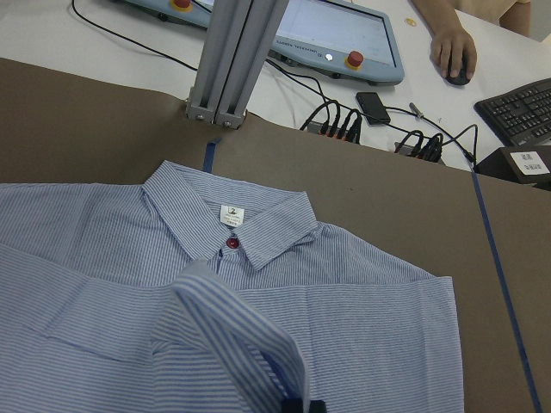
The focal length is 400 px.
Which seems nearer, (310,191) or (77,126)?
(77,126)

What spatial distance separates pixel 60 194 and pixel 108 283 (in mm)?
102

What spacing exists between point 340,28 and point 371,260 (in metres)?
0.559

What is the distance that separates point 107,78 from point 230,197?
317mm

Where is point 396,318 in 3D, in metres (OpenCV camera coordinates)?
(0.132, 0.120, 0.438)

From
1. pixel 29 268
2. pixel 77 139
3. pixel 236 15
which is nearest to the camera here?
pixel 29 268

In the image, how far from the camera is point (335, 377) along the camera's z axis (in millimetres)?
383

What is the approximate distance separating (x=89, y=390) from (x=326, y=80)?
25.61 inches

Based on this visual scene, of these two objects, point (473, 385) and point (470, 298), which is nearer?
point (473, 385)

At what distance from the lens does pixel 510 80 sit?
1.023 meters

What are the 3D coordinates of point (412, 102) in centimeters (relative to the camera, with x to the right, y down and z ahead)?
(28.4, -22.1, 83.2)

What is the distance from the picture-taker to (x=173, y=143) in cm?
45.4

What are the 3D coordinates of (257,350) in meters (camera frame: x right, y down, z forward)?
(-0.008, 0.063, 0.178)

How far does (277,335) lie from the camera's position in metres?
0.172

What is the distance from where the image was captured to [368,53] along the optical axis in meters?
0.815

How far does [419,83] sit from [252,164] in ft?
1.878

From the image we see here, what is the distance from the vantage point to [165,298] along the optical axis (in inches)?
14.41

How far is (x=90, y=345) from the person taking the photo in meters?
0.327

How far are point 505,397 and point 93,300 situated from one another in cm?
44.1

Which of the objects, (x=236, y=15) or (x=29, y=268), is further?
(x=236, y=15)

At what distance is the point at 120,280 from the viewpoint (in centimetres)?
36.1

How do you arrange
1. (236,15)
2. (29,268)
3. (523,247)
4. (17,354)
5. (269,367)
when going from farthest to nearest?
(523,247), (236,15), (29,268), (17,354), (269,367)

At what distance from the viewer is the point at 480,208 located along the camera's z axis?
57.9cm
